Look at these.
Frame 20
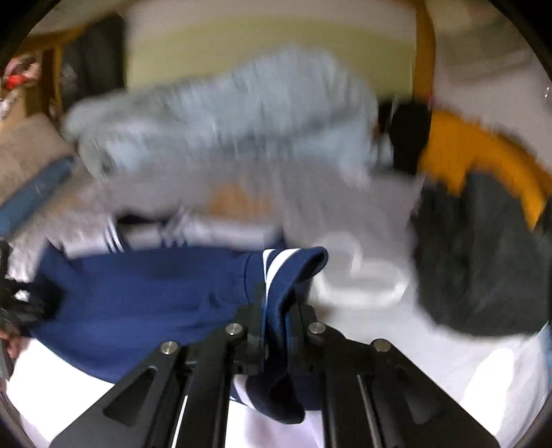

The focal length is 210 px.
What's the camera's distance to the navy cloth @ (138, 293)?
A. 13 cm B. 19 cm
B
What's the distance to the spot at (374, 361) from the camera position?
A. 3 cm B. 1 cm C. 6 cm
C
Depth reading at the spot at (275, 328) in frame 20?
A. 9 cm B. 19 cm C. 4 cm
A
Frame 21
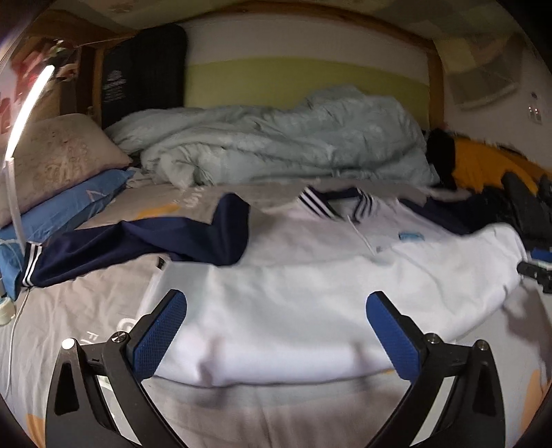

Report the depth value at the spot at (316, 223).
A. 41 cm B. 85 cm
A
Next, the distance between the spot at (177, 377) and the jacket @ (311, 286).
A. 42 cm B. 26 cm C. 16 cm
C
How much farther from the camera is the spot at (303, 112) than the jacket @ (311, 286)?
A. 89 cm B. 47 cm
B
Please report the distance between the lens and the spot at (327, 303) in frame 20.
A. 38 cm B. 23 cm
B
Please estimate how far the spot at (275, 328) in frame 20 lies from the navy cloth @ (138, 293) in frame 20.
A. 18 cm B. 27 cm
A
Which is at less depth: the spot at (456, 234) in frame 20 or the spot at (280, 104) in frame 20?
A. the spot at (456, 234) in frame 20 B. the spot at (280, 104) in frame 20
A
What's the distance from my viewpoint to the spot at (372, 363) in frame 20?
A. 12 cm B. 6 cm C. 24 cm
B
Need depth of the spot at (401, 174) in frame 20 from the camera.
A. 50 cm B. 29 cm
A
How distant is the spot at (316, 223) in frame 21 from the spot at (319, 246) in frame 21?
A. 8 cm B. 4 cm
A
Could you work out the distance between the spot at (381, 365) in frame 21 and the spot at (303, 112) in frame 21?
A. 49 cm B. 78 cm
B
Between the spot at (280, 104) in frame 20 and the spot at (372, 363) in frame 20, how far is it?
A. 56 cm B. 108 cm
A
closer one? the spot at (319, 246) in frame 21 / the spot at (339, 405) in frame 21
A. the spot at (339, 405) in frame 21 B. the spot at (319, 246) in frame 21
A
